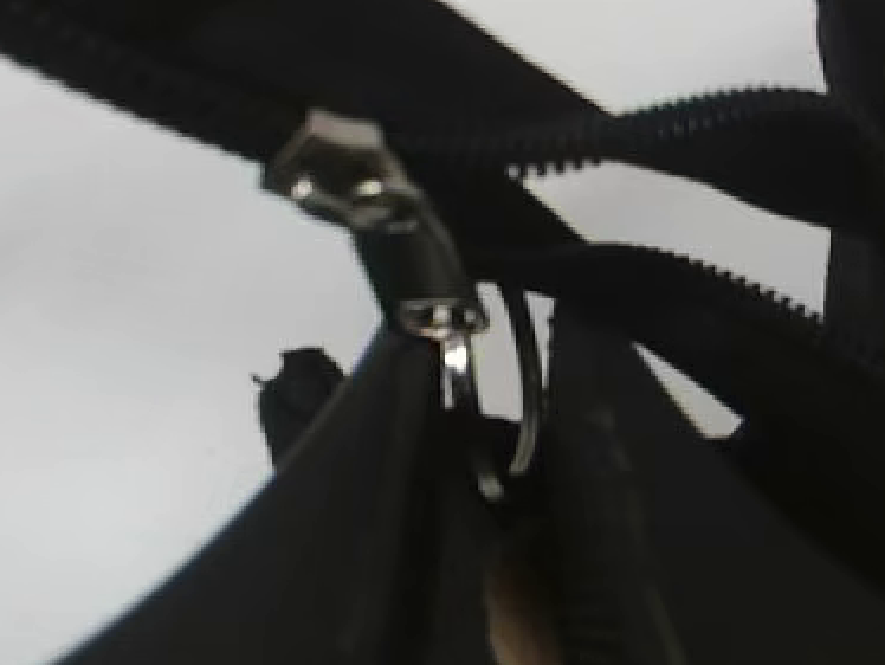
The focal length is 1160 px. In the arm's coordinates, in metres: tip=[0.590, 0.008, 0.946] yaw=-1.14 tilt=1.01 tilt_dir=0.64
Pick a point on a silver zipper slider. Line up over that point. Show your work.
Silver zipper slider: pixel (337, 173)
Going straight down, the gripper lands at: (736, 660)
Error right in the picture ≈ -0.005 m
Error up in the picture ≈ 0.011 m
Picture right, in the arm's axes = (cos(yaw), sin(yaw)) = (cos(-1.14), sin(-1.14)) = (0.418, -0.909)
Picture up, in the arm's axes = (-sin(yaw), cos(yaw)) = (0.909, 0.418)
Move = error right * picture right + error up * picture up = -0.005 * (0.418, -0.909) + 0.011 * (0.909, 0.418) = (0.008, 0.009) m
Target = tip + move = (0.590, 0.008) + (0.008, 0.009) = (0.598, 0.017) m
Distance to move = sqrt(0.008^2 + 0.009^2) = 0.012 m
Lined up before moving (within 0.02 m)? 0.012 < 0.02, so yes
